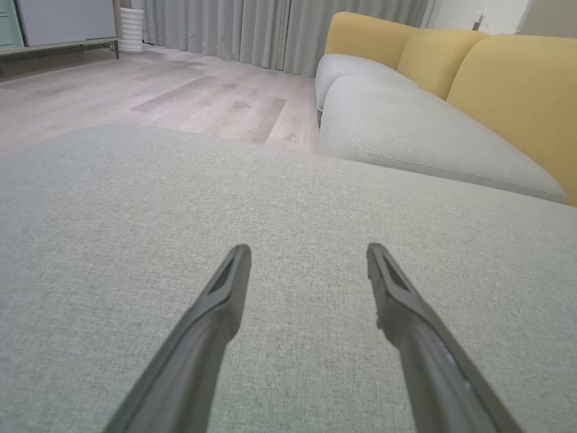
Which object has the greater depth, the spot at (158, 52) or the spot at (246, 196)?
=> The spot at (158, 52).
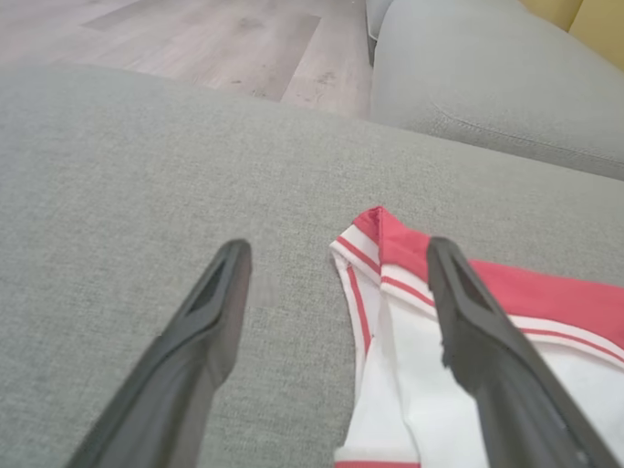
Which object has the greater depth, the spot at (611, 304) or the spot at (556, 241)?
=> The spot at (556, 241).
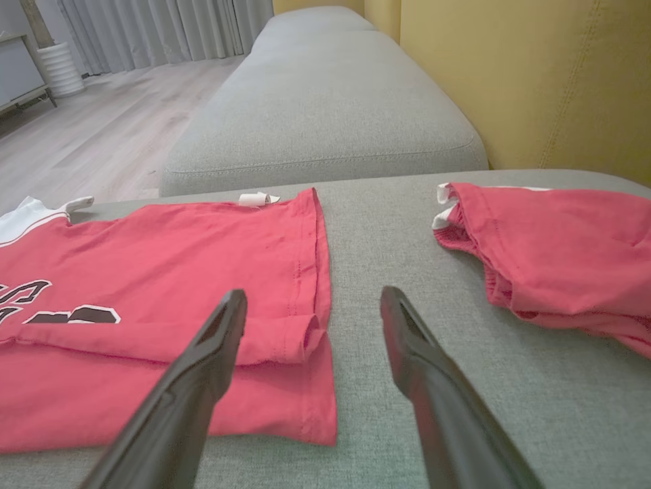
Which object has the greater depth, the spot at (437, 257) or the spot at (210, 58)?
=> The spot at (210, 58).
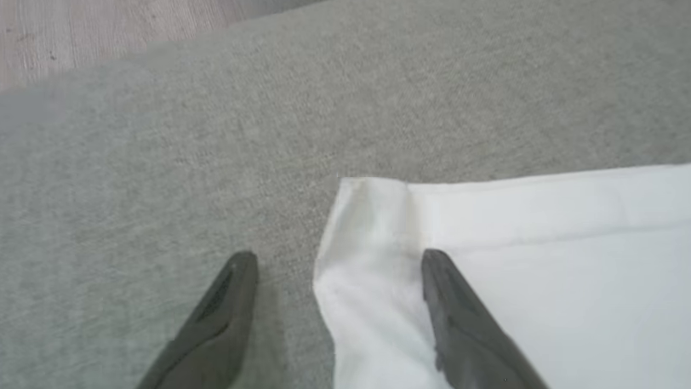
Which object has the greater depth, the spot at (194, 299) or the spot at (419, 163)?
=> The spot at (419, 163).
